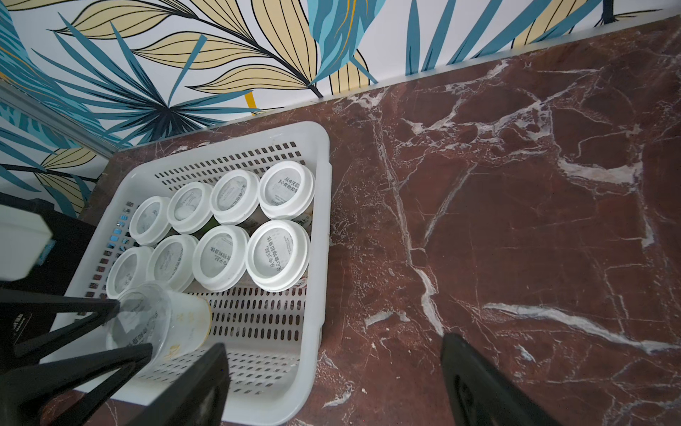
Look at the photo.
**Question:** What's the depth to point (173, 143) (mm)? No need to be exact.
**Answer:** around 580 mm

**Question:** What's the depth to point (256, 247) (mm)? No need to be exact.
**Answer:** around 261 mm

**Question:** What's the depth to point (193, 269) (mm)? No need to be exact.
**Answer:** around 277 mm

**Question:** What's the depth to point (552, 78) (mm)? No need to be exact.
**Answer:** around 311 mm

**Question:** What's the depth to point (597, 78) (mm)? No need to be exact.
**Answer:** around 291 mm

